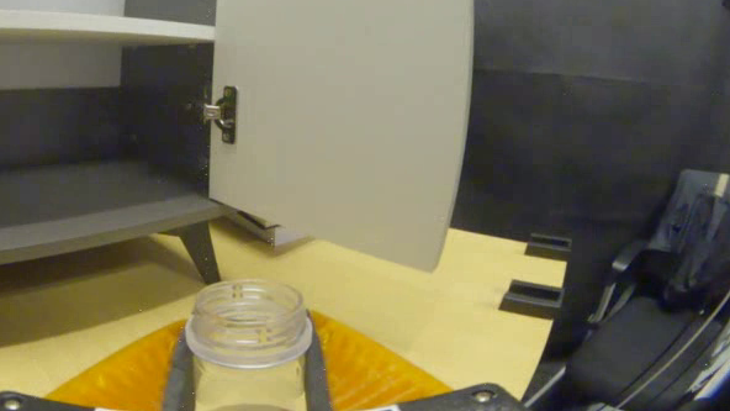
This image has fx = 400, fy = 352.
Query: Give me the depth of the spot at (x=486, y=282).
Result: Roughly 22.0 inches.
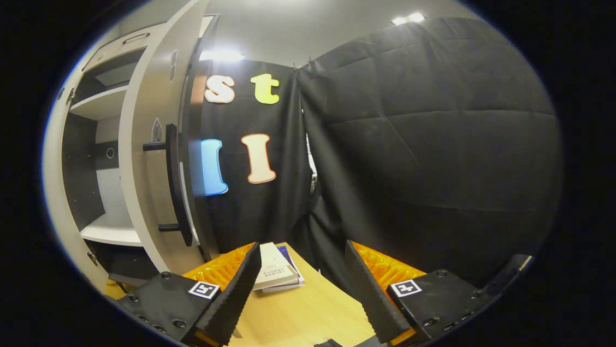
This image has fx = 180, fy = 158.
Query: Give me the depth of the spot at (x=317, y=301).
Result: Roughly 17.4 inches.
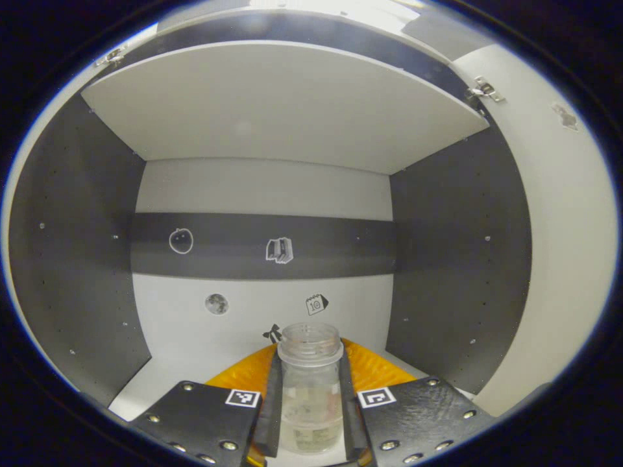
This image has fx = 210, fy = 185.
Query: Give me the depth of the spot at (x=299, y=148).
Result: Roughly 12.4 inches.
